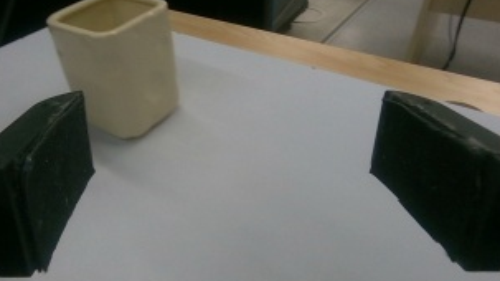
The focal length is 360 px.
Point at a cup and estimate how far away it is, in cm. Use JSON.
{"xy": [106, 53], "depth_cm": 27.0}
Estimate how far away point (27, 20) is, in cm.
100.4
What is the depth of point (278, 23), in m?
1.83
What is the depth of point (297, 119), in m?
0.34
